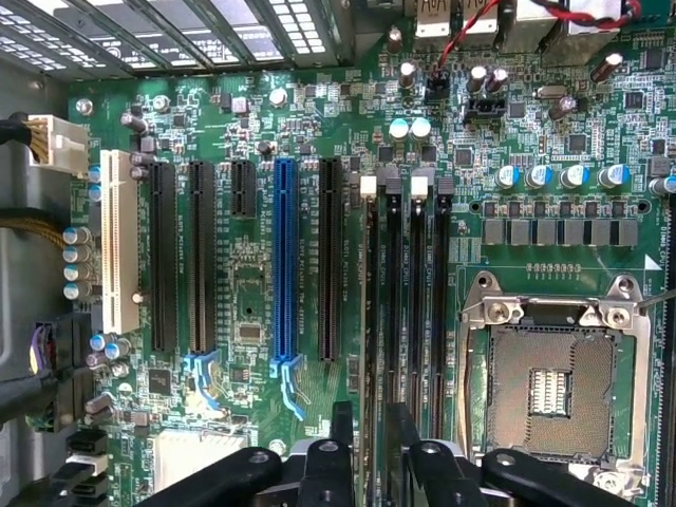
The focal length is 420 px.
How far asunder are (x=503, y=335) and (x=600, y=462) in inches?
2.63

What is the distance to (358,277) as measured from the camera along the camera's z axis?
18.9cm

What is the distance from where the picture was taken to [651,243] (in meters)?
0.17

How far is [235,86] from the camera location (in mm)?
194

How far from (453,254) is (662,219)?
84 millimetres

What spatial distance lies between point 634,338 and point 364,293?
0.11 metres

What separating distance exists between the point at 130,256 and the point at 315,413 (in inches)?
4.57

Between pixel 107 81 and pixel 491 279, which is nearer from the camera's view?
pixel 491 279

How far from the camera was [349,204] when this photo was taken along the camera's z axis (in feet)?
0.62

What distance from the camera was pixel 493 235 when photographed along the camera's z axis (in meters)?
0.17

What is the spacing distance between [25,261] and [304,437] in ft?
0.51

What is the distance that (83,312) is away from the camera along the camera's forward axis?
0.21 meters

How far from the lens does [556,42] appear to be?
155mm

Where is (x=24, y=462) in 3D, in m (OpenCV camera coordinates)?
(-0.151, 0.099, 0.199)

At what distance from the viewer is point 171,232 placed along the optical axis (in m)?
0.20

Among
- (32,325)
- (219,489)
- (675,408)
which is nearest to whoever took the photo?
(219,489)

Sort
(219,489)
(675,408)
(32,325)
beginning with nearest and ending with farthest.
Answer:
(219,489) < (675,408) < (32,325)

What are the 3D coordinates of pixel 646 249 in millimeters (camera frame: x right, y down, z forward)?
(128, -4, 169)

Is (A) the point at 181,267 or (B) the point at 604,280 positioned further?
(A) the point at 181,267

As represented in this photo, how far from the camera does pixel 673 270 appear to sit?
167mm

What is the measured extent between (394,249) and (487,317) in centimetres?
4.9

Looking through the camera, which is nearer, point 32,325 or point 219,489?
point 219,489

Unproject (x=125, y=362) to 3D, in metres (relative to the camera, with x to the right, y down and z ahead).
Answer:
(-0.108, 0.053, 0.210)
